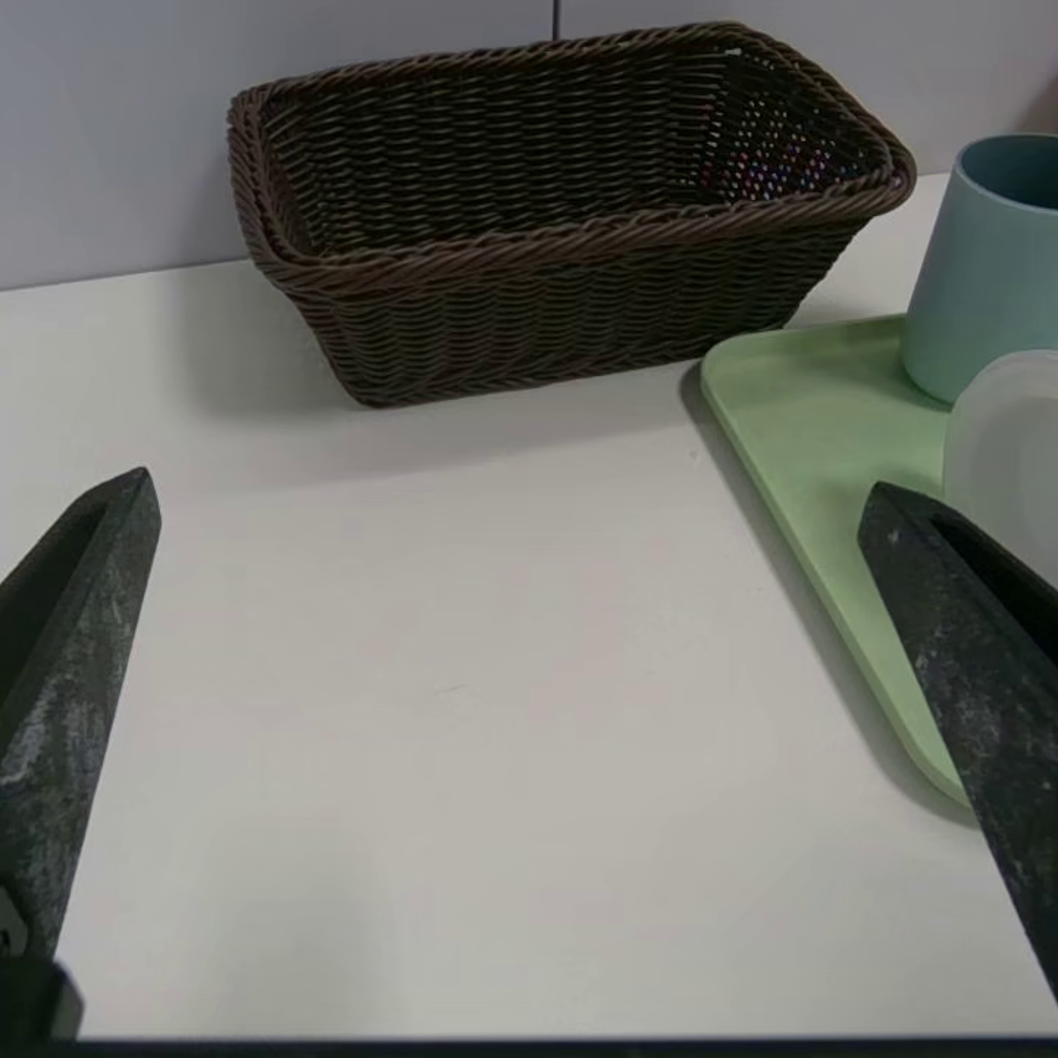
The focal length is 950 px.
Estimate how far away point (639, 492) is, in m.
0.42
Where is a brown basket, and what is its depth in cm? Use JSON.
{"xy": [569, 193], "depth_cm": 56.0}
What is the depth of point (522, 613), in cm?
37.5
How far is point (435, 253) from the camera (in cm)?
37.7
